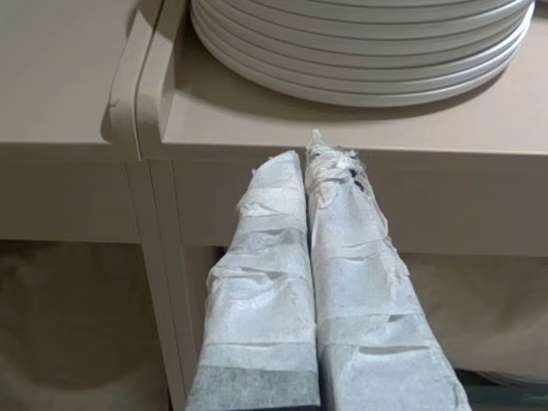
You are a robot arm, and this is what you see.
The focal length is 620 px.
Can you tell how far the spot at pixel (326, 27) is from the camera? Roughly is fine.
Answer:
332 mm, roughly.
Compared with the spot at pixel (485, 15), is the spot at pixel (106, 392) closer to the camera?
Answer:
Nope
Check the photo: how much farther is the spot at pixel (437, 306) than the spot at pixel (164, 213)? Roughly is fine.
Answer:
Close to 196 mm.
how far is the spot at pixel (477, 172) from the spot at pixel (326, 27) in real life
Roughly is fine.
Answer:
About 126 mm.
Distance of the spot at pixel (477, 172) from the lens? Roughly is fine.
Answer:
I'd say 368 mm.
In this picture, how far from the camera is the spot at pixel (135, 163)? Roughly is fine.
Answer:
Its depth is about 371 mm.
